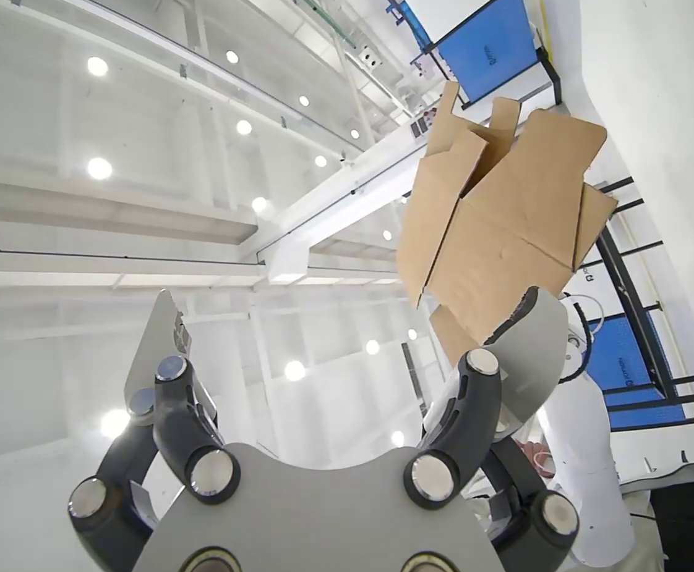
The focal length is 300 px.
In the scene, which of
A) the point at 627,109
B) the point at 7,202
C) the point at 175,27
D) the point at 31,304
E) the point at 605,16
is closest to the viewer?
the point at 605,16

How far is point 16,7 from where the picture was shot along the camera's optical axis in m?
2.175

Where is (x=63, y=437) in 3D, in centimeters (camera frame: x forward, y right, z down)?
(240.1, -246.6, 132.1)

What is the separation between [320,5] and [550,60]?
131.07 inches

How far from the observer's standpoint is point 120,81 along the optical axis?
2925 millimetres

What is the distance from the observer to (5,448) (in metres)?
2.122

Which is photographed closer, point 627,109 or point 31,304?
point 627,109

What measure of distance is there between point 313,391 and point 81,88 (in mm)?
4083

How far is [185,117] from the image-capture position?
338.8 cm

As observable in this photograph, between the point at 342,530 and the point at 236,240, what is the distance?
3900 millimetres

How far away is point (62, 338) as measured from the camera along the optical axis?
254.6 centimetres

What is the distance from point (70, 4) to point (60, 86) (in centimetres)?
95.9

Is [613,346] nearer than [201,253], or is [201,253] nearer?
[613,346]

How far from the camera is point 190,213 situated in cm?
297.5

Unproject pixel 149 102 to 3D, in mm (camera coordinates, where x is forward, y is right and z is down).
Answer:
(3117, -2263, -2086)

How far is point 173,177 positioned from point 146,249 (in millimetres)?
853

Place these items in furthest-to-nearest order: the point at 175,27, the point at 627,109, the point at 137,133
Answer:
the point at 175,27 → the point at 137,133 → the point at 627,109

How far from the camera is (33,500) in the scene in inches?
84.51

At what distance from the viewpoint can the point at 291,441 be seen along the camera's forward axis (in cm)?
325.1

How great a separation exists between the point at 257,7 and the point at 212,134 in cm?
231.3

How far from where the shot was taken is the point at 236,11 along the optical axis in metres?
3.881

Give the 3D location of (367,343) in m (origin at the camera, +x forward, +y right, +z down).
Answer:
(4.551, 0.238, 0.893)

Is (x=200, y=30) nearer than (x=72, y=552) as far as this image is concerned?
No
